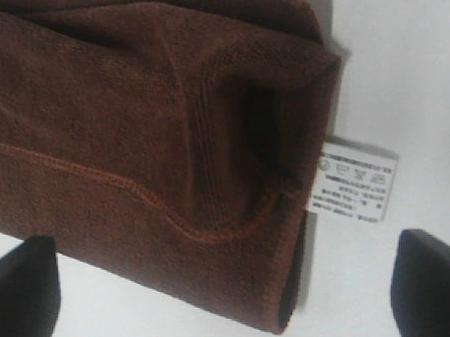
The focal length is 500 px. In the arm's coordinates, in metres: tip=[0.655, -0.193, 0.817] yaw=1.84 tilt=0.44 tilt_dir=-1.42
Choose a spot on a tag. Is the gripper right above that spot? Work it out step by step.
Tag: pixel (352, 180)
Going straight down, the gripper lands at: (296, 177)
Error right in the image ≈ 0.018 m
Error up in the image ≈ 0.000 m
Image right, in the arm's axes = (cos(yaw), sin(yaw)) = (cos(1.84), sin(1.84)) = (-0.266, 0.964)
Image up, in the arm's axes = (-sin(yaw), cos(yaw)) = (-0.964, -0.266)
Move = error right × image right + error up × image up = 0.018 × (-0.266, 0.964) + 0.000 × (-0.964, -0.266) = (-0.005, 0.017) m
Goal = tip + move = (0.655, -0.193) + (-0.005, 0.017) = (0.650, -0.176) m
Distance to move = √((-0.005)² + 0.017²) = 0.018 m
Lined up (within 0.02 m)? 0.018 < 0.02, so yes
